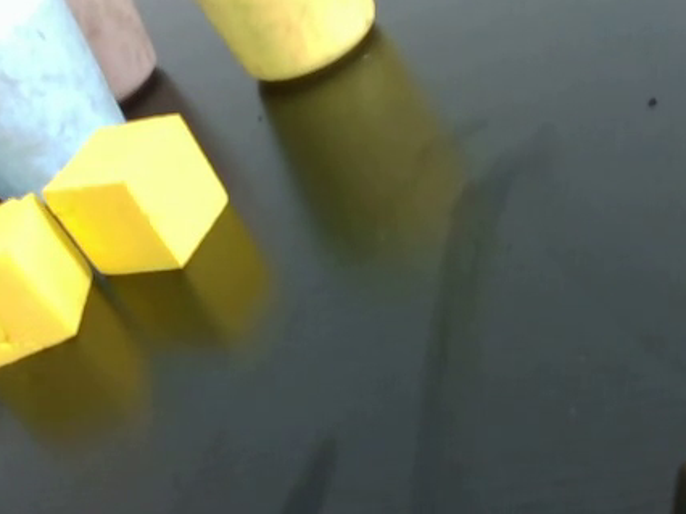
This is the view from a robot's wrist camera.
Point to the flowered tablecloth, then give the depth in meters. I can't find the flowered tablecloth in this picture.
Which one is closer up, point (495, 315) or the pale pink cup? Point (495, 315).
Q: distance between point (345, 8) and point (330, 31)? 0.011 meters.
